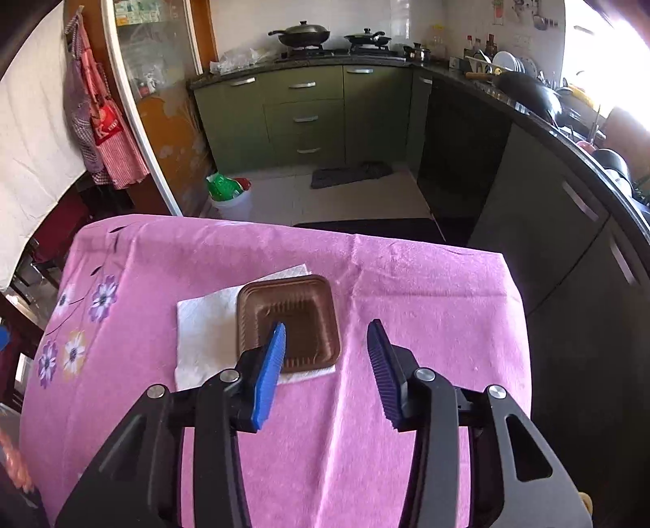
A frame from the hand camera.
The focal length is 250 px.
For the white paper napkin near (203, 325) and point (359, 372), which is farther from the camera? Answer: It's the white paper napkin near (203, 325).
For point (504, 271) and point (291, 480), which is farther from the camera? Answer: It's point (504, 271).
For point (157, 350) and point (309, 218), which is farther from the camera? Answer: It's point (309, 218).
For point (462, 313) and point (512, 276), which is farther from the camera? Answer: It's point (512, 276).
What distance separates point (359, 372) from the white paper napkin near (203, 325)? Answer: Roughly 135 mm in a straight line.
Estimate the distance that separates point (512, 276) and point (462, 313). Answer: Looks like 626 mm.
